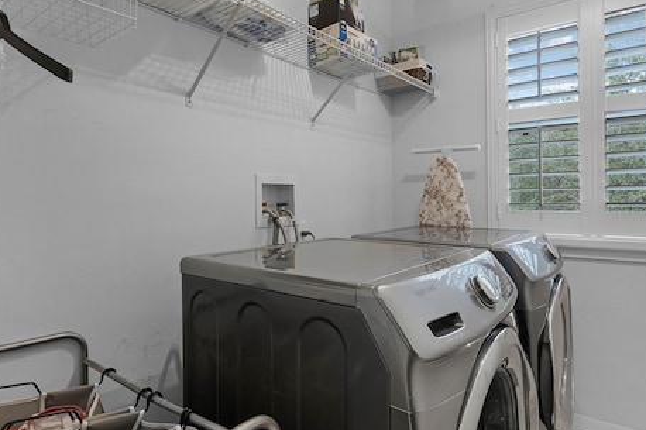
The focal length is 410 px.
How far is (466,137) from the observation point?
8.06 ft

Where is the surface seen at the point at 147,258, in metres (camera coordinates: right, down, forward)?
(-0.58, 0.14, 1.38)

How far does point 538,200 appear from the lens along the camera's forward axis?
2.25 meters

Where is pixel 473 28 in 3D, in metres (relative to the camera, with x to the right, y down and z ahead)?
(0.90, -1.12, 2.40)

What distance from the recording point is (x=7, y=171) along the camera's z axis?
1.08m

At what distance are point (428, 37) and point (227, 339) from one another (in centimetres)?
227

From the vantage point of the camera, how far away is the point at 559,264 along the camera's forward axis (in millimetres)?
1672

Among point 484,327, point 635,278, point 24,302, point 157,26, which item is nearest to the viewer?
point 484,327

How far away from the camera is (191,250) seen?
152 centimetres

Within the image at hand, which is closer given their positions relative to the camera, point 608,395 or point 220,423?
point 220,423

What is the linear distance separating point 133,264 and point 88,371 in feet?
1.06

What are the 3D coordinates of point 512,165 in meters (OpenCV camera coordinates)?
(1.08, -0.29, 2.32)

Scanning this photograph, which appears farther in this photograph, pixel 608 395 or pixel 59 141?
pixel 608 395

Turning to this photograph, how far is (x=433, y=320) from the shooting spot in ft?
2.67

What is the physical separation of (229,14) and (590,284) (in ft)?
6.98

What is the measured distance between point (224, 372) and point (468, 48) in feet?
7.34

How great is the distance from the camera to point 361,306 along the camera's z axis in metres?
0.79

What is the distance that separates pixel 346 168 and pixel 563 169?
1.15m

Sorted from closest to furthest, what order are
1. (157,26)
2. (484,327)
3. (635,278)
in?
(484,327), (157,26), (635,278)

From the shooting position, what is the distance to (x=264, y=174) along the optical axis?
1.78 m

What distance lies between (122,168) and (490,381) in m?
1.19

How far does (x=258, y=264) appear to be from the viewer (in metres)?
1.08

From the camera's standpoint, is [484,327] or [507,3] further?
[507,3]
